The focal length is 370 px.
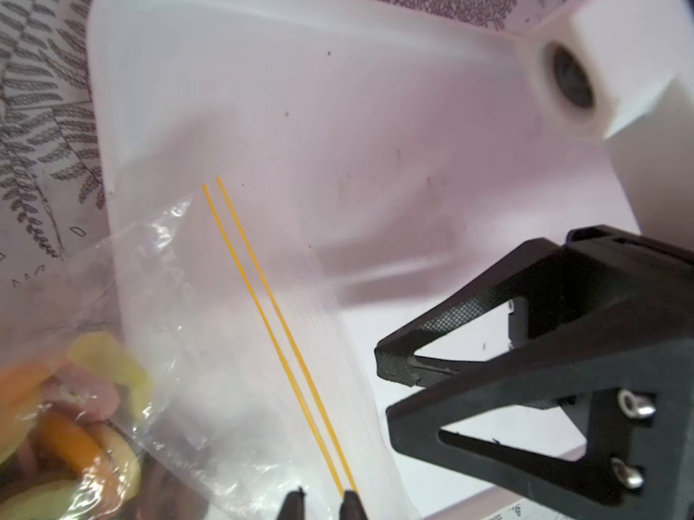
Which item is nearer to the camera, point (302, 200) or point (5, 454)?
point (5, 454)

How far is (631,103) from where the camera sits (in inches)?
3.58

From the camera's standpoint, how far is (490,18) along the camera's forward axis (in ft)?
0.74

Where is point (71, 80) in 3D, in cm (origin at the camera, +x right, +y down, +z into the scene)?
(-9.8, -5.9, 13.0)

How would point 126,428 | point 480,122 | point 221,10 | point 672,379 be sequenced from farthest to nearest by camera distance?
point 480,122 → point 221,10 → point 126,428 → point 672,379

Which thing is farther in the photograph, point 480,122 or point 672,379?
point 480,122

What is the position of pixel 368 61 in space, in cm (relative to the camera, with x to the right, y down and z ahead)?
(0.9, -8.8, 18.6)

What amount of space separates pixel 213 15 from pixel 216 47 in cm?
1.1

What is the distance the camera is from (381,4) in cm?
18.8

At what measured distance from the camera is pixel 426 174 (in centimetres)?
20.4

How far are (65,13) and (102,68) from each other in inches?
0.77

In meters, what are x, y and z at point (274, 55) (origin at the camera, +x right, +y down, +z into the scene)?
(-0.032, -0.081, 0.164)

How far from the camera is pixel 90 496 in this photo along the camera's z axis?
11.3 centimetres

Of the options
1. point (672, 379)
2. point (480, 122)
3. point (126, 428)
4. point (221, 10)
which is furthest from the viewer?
point (480, 122)

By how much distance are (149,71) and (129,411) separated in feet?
0.39

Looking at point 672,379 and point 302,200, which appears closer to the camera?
point 672,379

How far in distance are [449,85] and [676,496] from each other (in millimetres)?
187

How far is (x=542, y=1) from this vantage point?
0.25 meters

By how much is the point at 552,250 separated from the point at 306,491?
0.14m

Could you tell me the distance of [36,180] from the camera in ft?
0.41

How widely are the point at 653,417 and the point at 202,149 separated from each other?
16.6 cm

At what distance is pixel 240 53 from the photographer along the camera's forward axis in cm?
15.7

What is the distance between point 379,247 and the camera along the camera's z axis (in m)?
0.19
